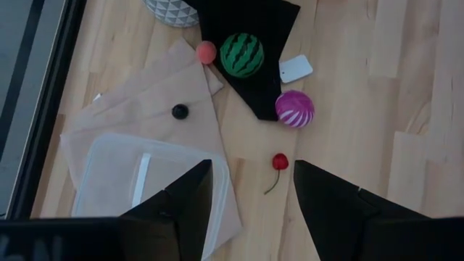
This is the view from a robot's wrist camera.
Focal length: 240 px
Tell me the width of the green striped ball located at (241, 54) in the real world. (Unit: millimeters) Just about 61 mm.
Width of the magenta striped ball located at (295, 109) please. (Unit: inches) Somewhere near 2.0 in.
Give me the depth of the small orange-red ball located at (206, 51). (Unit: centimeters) Looks like 34.5 cm.
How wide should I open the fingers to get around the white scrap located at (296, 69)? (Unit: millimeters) That'd be about 34 mm.
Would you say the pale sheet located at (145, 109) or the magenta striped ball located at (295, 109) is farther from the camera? The pale sheet is the farther one.
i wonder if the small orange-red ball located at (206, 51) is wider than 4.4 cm Nope
